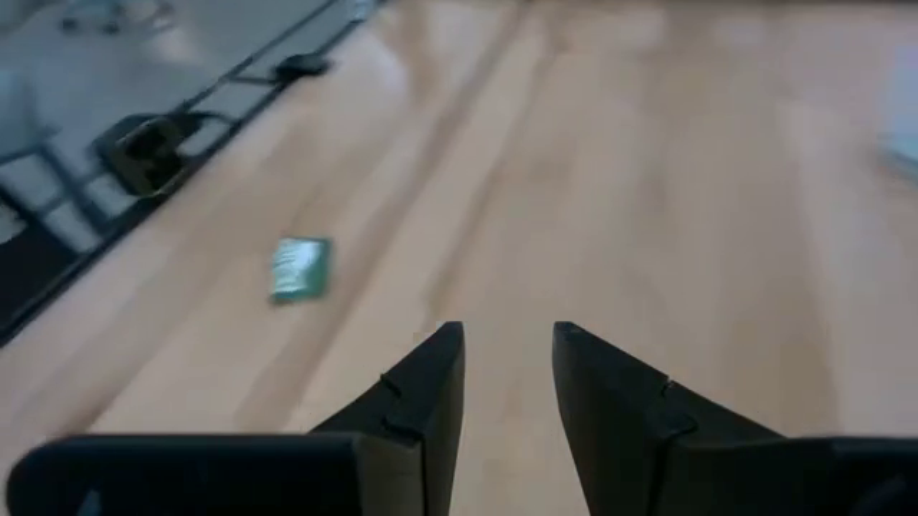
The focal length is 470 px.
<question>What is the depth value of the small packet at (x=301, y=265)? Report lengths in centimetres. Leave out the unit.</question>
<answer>27.5</answer>
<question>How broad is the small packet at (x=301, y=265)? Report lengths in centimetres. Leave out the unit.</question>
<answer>3.2</answer>
